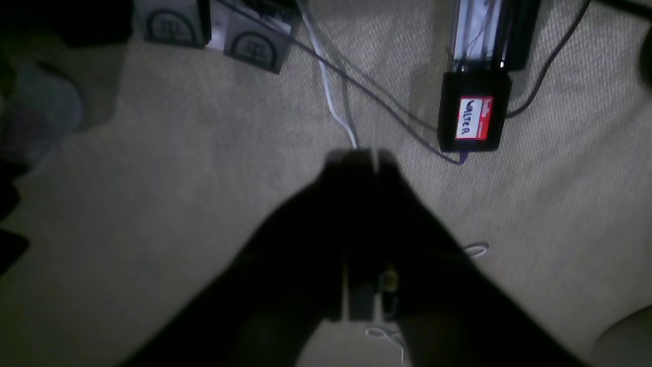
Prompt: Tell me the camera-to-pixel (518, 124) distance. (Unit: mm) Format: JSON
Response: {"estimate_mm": 676}

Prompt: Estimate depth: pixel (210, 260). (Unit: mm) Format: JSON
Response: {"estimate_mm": 941}

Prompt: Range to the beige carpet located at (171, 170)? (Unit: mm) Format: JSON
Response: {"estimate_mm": 781}

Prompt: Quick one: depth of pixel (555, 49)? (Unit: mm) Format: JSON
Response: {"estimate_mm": 593}

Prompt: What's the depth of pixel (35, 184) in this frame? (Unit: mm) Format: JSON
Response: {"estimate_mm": 826}

